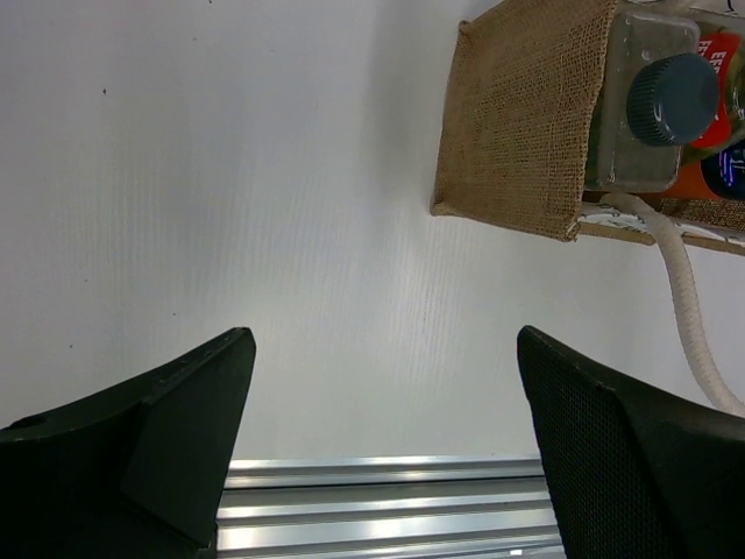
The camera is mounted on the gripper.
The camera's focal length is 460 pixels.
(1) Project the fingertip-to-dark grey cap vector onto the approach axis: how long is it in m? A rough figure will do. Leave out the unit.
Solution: 0.09
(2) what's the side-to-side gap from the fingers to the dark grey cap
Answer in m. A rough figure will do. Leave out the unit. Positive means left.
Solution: -0.12
